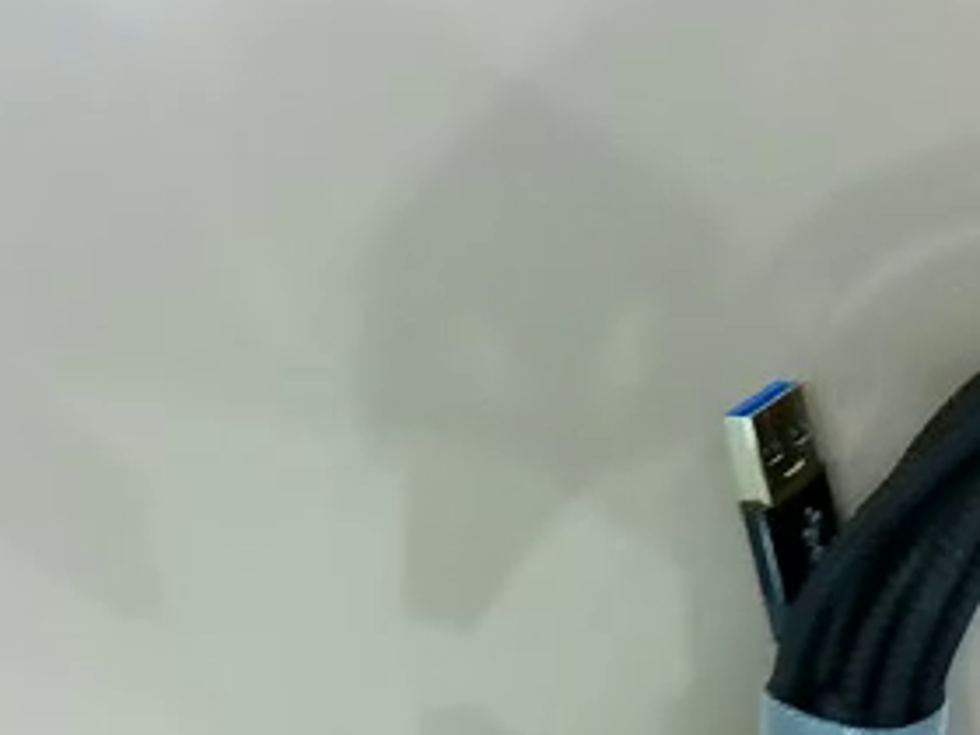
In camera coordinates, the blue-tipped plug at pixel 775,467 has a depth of 16 centimetres.
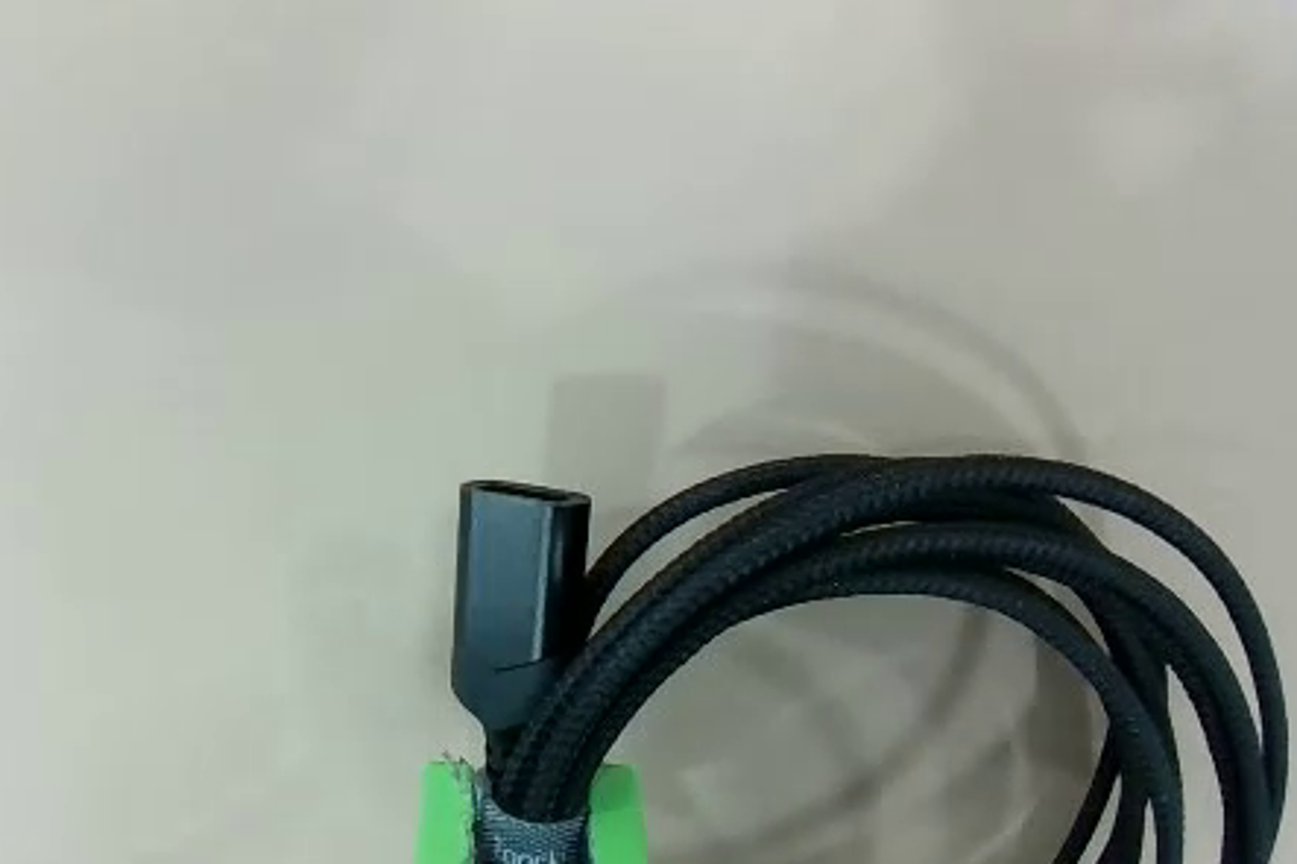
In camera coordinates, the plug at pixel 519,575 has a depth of 13 centimetres.
